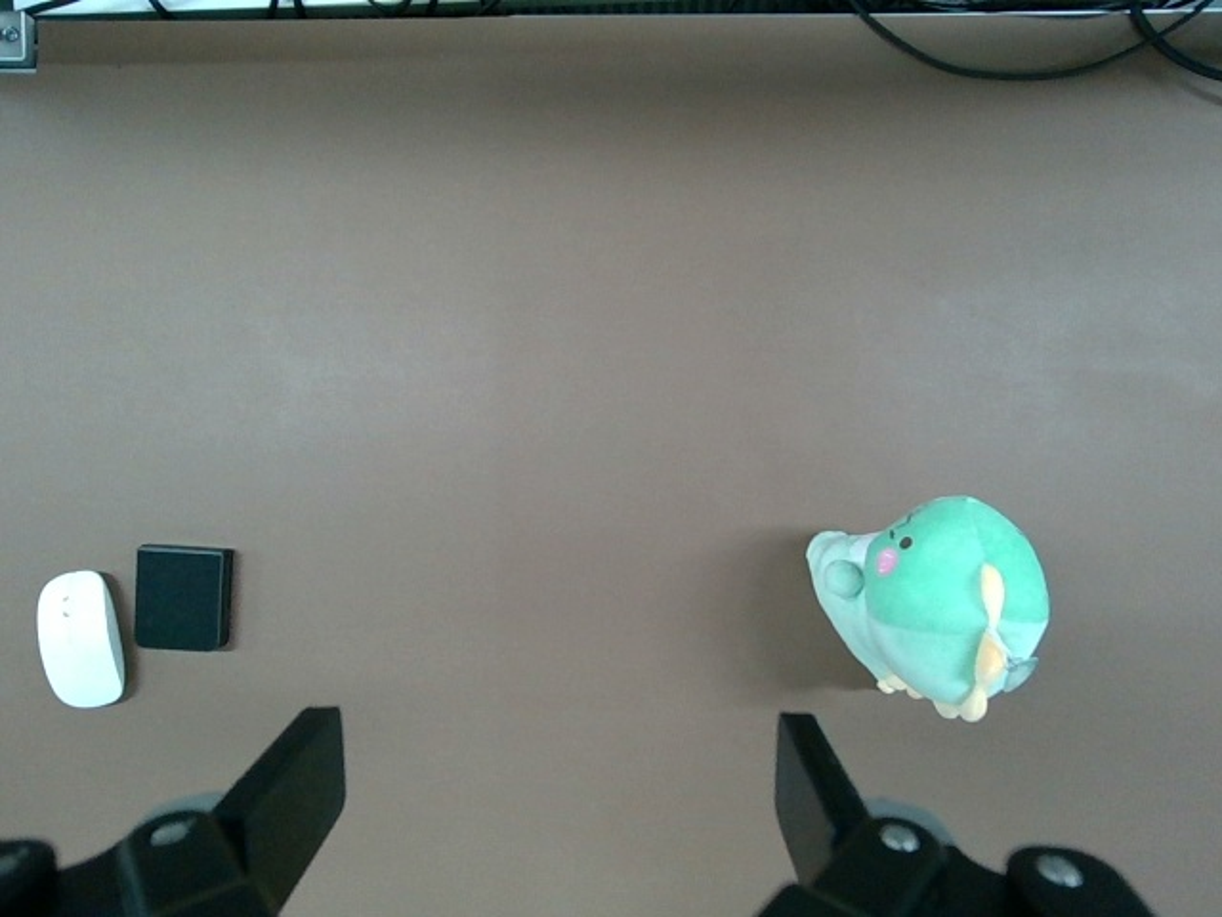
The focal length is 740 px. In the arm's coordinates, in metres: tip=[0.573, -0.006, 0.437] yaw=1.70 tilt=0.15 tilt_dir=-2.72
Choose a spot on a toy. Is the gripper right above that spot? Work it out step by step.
Toy: pixel (936, 600)
Spot straight below the gripper: (621, 548)
Gap right in the picture: about 0.185 m
Gap up in the picture: about -0.017 m
Picture right, in the arm's axes = (cos(yaw), sin(yaw)) = (cos(1.70), sin(1.70)) = (-0.129, 0.992)
Picture up, in the arm's axes = (-sin(yaw), cos(yaw)) = (-0.992, -0.129)
Move = gap right * picture right + gap up * picture up = 0.185 * (-0.129, 0.992) + (-0.017) * (-0.992, -0.129) = (-0.007, 0.186) m
New position = tip + move = (0.573, -0.006) + (-0.007, 0.186) = (0.566, 0.180) m
Length of the move = sqrt((-0.007)^2 + 0.186^2) = 0.186 m
Lined up (within 0.02 m)? 0.186 >= 0.02, so no
